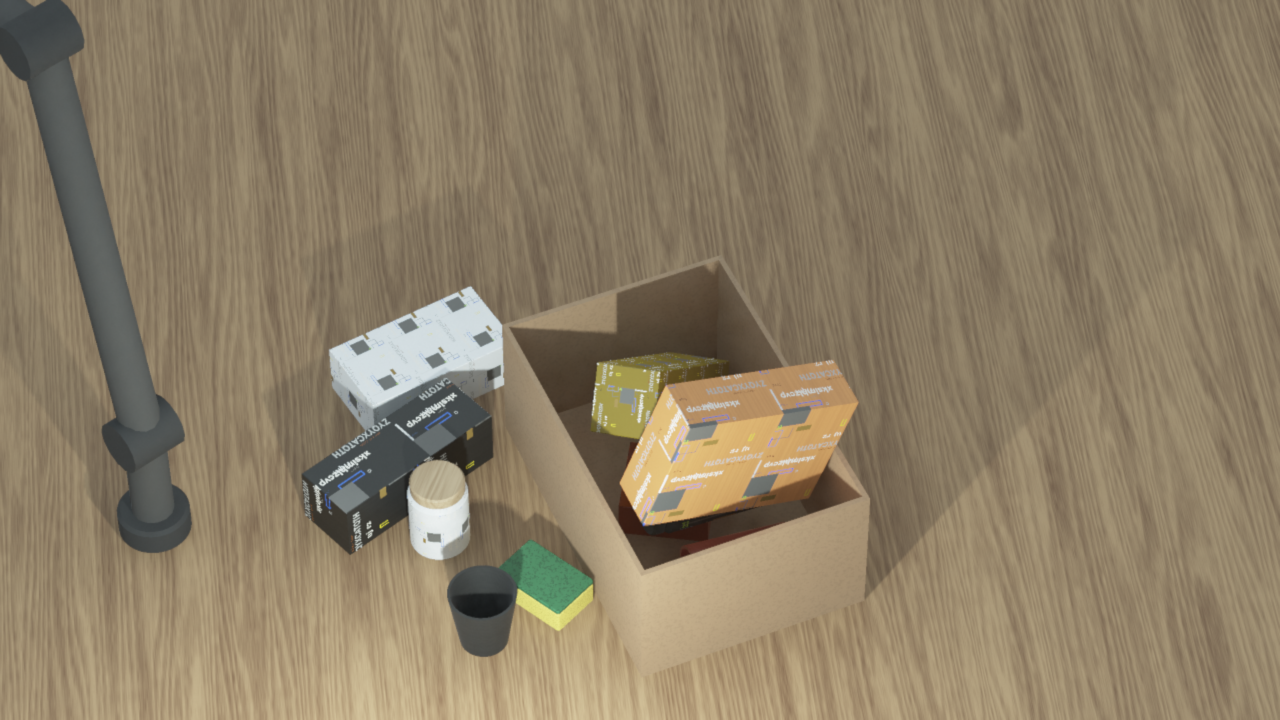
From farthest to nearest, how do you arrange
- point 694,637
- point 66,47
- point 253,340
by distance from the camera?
point 253,340 → point 694,637 → point 66,47

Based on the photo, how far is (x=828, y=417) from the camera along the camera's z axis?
454.4 centimetres

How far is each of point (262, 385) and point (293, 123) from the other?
413mm

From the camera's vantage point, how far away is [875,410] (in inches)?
191.38

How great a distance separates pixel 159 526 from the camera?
470.7 cm

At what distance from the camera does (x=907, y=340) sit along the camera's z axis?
16.177ft

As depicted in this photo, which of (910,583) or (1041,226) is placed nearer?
(910,583)

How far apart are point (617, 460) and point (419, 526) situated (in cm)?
25.6

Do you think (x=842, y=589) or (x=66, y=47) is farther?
(x=842, y=589)

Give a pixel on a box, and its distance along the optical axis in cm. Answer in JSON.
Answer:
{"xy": [420, 357], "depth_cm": 483.0}

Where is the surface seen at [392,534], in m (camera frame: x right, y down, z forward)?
(-0.269, 0.190, 4.744)

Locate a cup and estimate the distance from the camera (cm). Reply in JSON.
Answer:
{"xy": [482, 608], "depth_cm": 465.2}

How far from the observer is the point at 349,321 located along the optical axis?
4.952 metres

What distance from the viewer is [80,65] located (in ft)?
17.156

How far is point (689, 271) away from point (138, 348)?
626 mm

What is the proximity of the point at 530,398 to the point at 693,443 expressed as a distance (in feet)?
0.953

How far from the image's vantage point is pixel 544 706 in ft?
15.051

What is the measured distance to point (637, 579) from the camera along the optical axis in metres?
4.505

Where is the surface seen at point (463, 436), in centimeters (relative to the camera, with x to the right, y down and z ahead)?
(-19.2, 8.3, 474.7)
